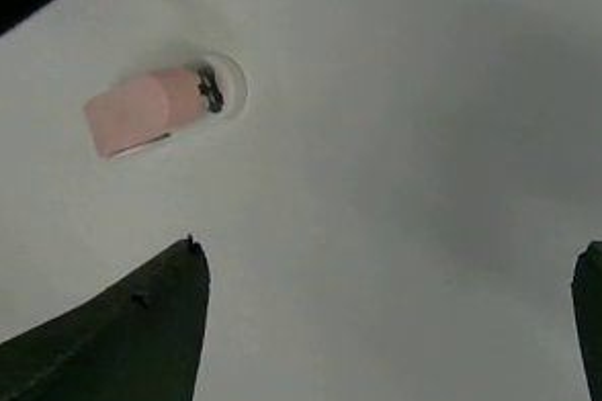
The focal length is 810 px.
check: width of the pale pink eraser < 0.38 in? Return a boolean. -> False
